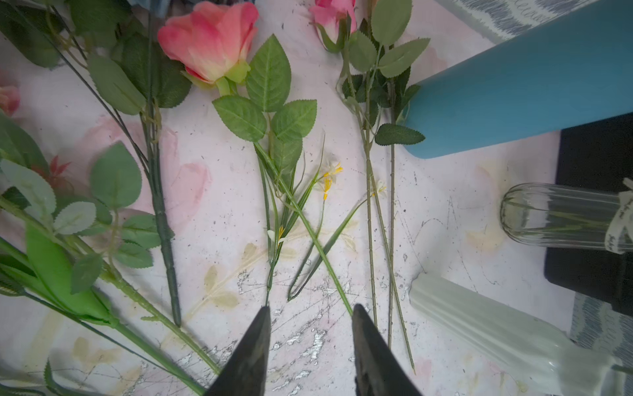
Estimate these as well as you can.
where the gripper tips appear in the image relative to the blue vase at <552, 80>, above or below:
below
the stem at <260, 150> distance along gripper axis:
155 mm
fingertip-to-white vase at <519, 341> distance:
236 mm
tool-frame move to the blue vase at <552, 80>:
right by 179 mm, up by 83 mm, forward by 119 mm
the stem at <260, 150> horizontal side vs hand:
left
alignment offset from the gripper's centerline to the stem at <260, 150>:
left by 52 mm, up by 22 mm
